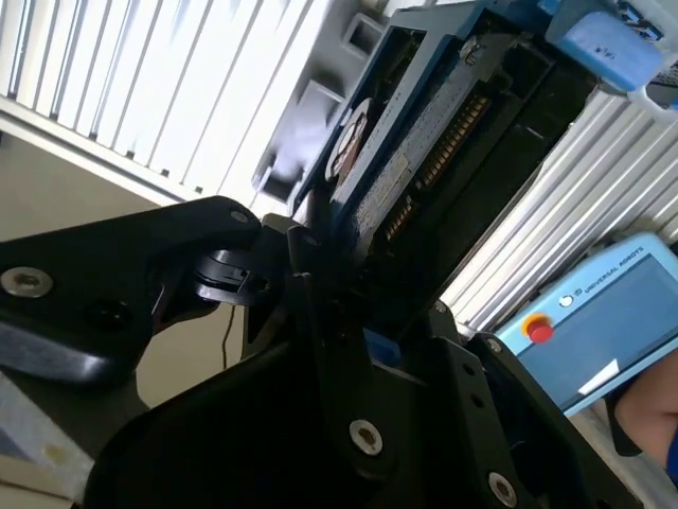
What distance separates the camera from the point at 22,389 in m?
0.060

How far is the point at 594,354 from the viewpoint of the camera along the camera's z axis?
0.572m

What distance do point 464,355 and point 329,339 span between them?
38 millimetres

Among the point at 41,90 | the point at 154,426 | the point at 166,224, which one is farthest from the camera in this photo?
the point at 41,90

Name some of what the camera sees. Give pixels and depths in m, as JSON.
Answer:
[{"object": "blue teach pendant", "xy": [604, 319], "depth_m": 0.540}]

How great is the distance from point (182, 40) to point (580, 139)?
426 millimetres

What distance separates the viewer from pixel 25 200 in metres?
1.368

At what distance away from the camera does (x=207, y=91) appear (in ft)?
1.394

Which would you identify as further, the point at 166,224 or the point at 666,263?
the point at 666,263

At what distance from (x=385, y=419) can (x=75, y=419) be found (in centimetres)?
4.8

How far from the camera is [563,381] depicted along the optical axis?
0.597 metres

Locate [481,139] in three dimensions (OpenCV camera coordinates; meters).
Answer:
(0.034, -0.026, 0.098)

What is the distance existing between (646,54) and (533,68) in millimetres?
20

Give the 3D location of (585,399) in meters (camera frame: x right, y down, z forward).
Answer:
(0.368, 0.218, 0.616)

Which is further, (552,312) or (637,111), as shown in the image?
(552,312)

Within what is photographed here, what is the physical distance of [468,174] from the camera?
0.099 metres

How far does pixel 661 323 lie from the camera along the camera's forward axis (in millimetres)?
552

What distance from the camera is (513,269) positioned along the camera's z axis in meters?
0.544
